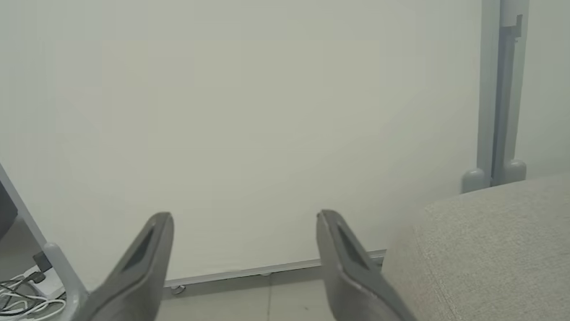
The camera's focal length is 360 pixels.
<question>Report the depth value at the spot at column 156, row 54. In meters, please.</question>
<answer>0.626 meters.</answer>
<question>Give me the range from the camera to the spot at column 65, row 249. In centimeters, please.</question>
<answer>79.0 centimeters.</answer>
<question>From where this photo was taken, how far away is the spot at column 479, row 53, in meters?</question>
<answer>0.654 meters.</answer>
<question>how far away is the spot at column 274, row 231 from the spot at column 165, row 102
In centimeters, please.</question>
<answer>36.0 centimeters.</answer>
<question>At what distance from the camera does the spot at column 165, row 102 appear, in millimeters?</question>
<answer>660 millimeters.</answer>
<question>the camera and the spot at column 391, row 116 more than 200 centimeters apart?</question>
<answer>No.</answer>
